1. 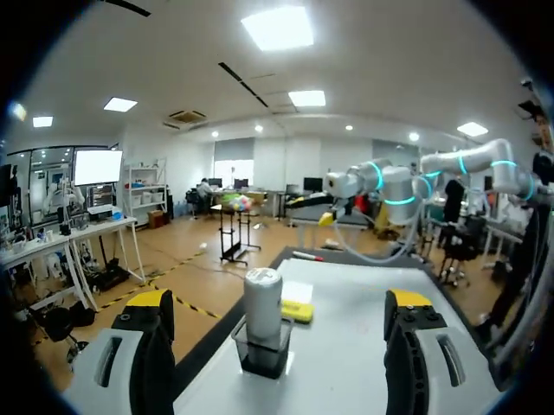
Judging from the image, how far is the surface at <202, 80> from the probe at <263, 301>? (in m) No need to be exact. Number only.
3.0

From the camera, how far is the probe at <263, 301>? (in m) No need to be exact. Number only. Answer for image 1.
0.2

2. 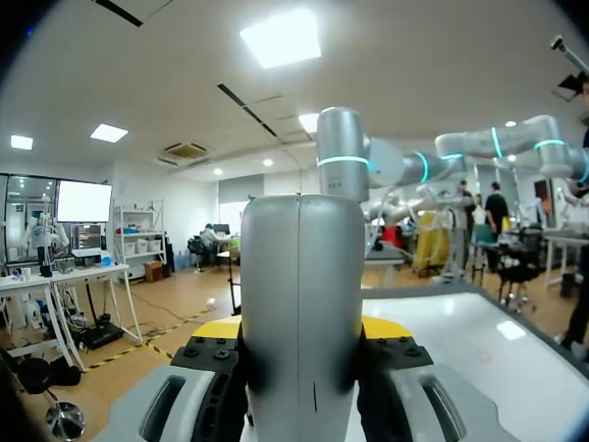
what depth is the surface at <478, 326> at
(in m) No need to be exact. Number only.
0.3

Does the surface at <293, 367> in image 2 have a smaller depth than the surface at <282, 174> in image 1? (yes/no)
yes

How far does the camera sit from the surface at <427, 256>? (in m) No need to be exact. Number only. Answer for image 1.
2.0

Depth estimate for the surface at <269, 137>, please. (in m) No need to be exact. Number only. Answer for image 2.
3.7

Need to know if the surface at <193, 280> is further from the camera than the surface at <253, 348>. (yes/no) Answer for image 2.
yes

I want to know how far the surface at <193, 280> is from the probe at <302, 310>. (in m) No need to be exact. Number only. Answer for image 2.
4.4

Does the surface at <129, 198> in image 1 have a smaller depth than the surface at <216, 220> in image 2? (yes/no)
yes

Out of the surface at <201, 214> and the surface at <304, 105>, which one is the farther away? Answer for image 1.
surface at <201, 214>

